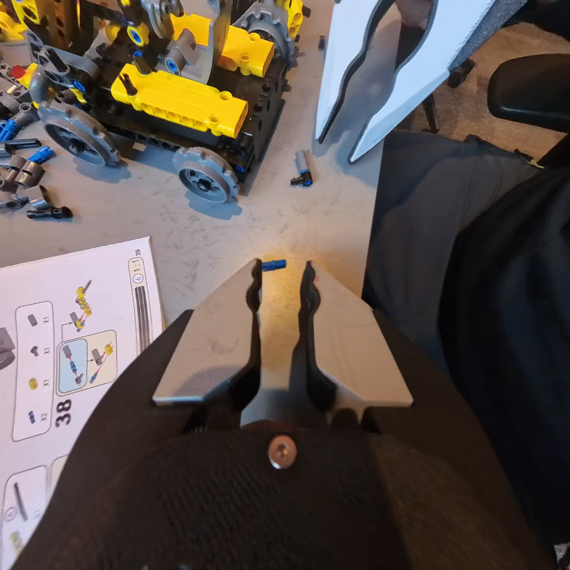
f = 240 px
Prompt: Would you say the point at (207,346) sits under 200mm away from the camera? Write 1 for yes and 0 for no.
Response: 1

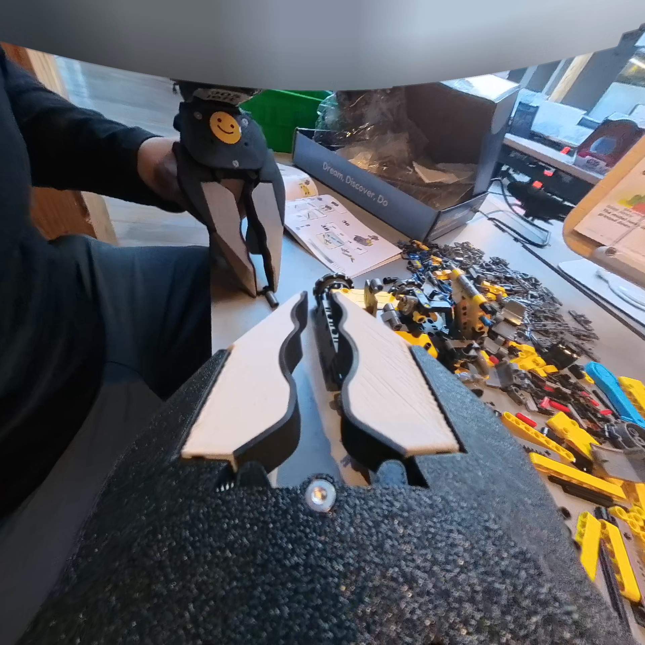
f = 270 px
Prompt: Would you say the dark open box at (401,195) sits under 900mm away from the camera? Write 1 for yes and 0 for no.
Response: 1

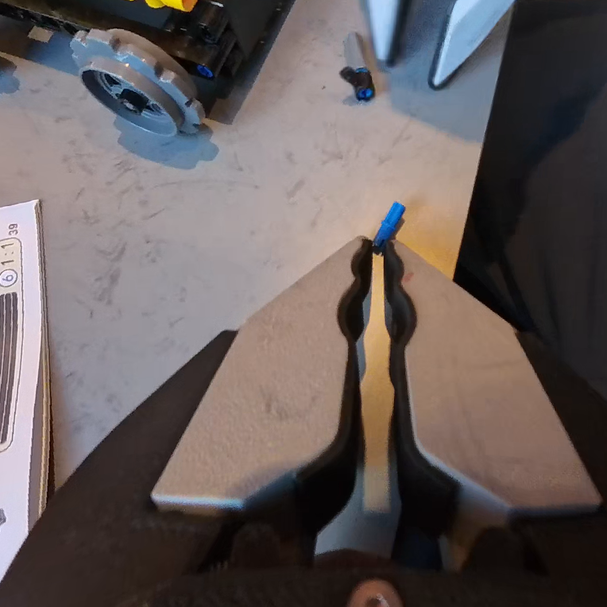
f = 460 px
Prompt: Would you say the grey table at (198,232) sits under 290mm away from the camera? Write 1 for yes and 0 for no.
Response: 1

